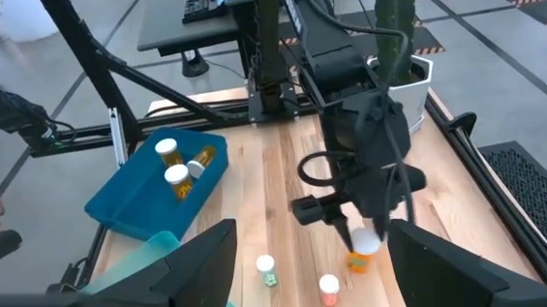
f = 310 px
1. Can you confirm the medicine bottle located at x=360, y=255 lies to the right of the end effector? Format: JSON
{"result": true}
